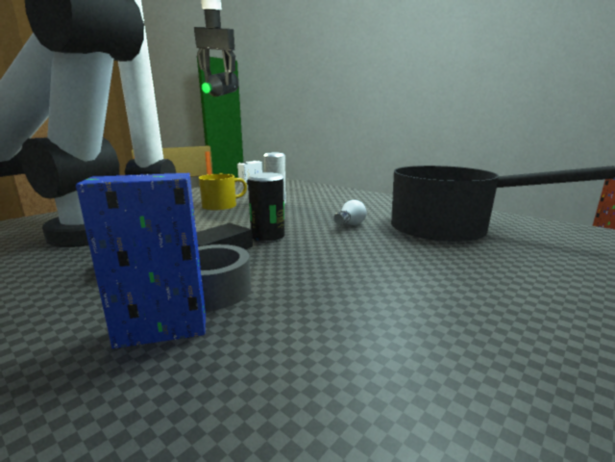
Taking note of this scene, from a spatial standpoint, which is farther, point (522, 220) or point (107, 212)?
point (522, 220)

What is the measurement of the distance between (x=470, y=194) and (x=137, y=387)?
0.58 metres

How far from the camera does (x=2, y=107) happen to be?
58.3cm

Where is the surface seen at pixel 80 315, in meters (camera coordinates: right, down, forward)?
(-0.272, 0.101, 0.409)

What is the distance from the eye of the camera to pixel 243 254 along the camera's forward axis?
1.515 feet

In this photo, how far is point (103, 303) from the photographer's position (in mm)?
333

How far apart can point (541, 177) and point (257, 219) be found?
0.52 m

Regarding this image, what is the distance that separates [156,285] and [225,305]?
104 mm

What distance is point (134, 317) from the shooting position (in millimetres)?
344

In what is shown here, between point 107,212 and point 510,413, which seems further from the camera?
point 107,212

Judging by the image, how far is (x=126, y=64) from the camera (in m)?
0.67

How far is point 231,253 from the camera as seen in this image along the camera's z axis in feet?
1.58

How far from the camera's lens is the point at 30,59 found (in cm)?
52.8

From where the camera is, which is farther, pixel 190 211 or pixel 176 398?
pixel 190 211

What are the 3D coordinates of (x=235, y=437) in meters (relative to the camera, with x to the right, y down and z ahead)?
(-0.053, 0.153, 0.253)

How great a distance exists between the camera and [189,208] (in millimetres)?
325

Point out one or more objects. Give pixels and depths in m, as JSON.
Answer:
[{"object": "bulb", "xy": [351, 214], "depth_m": 0.704}, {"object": "pot", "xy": [462, 200], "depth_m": 0.617}, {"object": "box", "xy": [249, 169], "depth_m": 1.175}]

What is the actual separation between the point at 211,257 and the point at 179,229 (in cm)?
16.6
